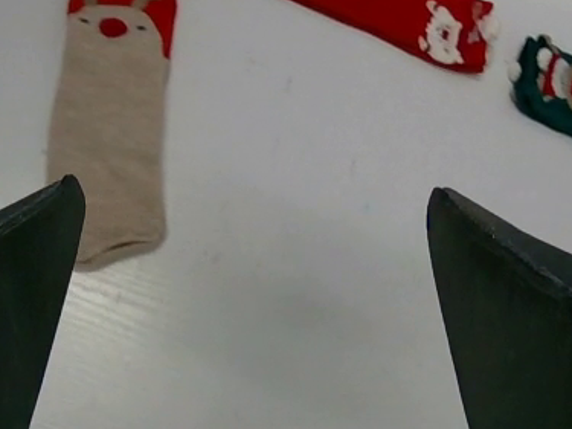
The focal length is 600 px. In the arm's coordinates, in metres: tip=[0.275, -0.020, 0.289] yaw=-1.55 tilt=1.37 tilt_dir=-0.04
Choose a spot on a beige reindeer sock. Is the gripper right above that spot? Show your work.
Beige reindeer sock: pixel (109, 107)
Where the gripper would land: (144, 342)
Error right in the picture ≈ -0.045 m
Error up in the picture ≈ 0.158 m
Picture right, in the arm's axes = (cos(yaw), sin(yaw)) = (cos(-1.55), sin(-1.55)) = (0.021, -1.000)
Picture up, in the arm's axes = (-sin(yaw), cos(yaw)) = (1.000, 0.021)
Move = error right · picture right + error up · picture up = -0.045 · (0.021, -1.000) + 0.158 · (1.000, 0.021) = (0.157, 0.048) m
Target = tip + move = (0.275, -0.020) + (0.157, 0.048) = (0.432, 0.028) m
Length of the move = √(0.157² + 0.048²) = 0.164 m
Lined up (within 0.02 m)? 0.164 ≥ 0.02, so no
